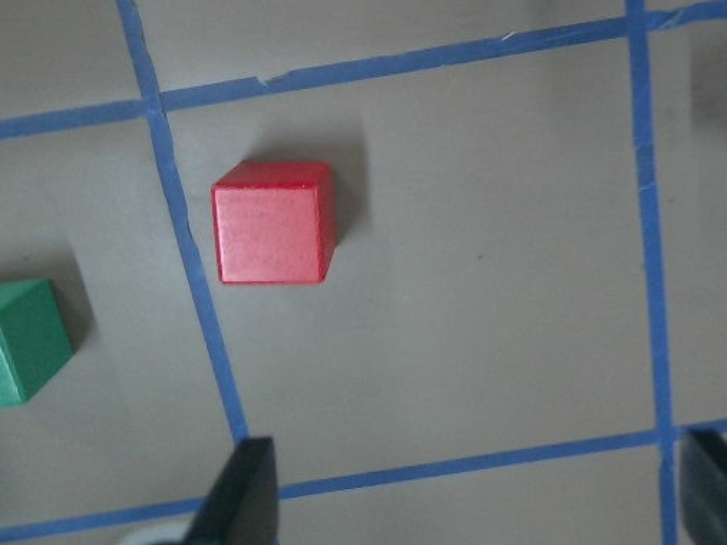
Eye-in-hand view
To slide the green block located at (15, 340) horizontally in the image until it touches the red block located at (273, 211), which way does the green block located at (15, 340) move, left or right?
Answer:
right
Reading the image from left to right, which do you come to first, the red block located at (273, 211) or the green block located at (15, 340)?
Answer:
the green block
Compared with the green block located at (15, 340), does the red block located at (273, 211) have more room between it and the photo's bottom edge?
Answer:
yes
